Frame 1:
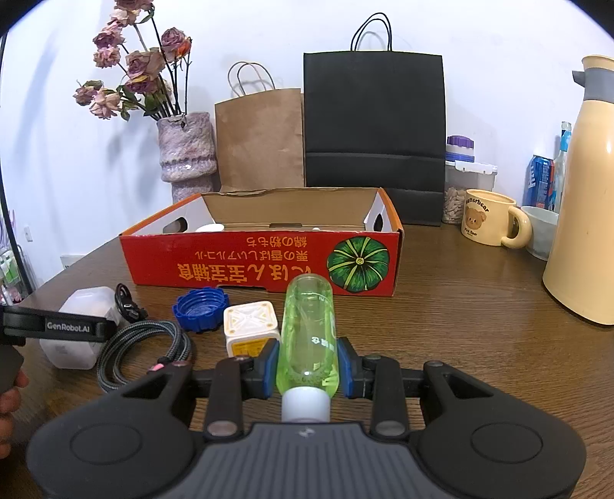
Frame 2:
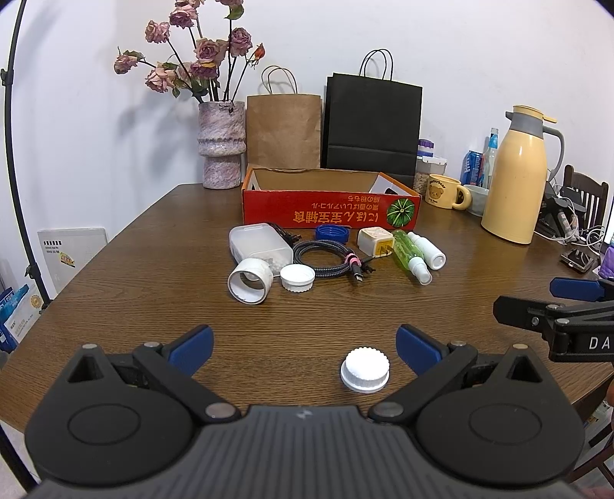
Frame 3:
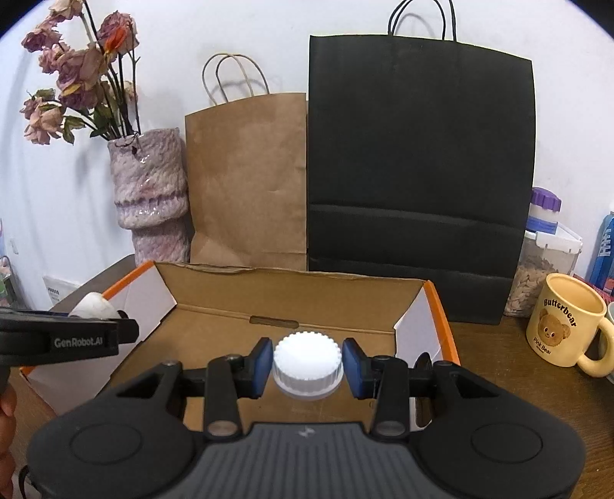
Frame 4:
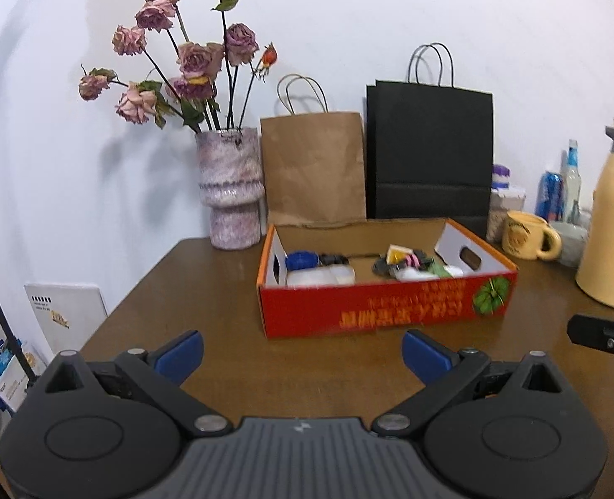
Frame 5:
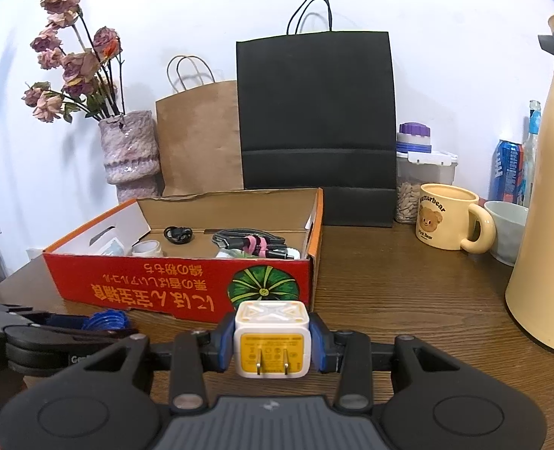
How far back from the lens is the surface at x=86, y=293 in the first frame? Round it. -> It's 9 inches away.
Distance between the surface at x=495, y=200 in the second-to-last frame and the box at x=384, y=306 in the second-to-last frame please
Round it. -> Around 17 inches.
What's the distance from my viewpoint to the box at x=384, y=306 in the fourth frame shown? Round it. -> That's 13 inches.
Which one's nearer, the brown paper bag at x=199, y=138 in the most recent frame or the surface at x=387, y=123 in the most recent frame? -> That's the surface at x=387, y=123 in the most recent frame.
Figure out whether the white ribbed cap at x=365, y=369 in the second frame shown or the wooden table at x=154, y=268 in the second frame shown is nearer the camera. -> The closer one is the white ribbed cap.
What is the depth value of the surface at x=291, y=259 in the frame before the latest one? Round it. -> 21 inches from the camera.
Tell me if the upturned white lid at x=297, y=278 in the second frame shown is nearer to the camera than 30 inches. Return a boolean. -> true
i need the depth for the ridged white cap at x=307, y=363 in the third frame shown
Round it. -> The camera is 5 inches from the ridged white cap at x=307, y=363 in the third frame shown.
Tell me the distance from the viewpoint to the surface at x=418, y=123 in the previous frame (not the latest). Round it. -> It's about 21 inches away.
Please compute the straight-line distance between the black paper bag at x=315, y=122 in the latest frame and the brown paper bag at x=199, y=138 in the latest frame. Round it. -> About 9 inches.
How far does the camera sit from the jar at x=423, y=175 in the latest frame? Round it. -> Maybe 16 inches.
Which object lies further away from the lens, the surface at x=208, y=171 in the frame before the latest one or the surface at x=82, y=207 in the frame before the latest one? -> Farther: the surface at x=82, y=207 in the frame before the latest one
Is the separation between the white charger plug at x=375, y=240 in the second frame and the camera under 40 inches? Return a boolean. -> true
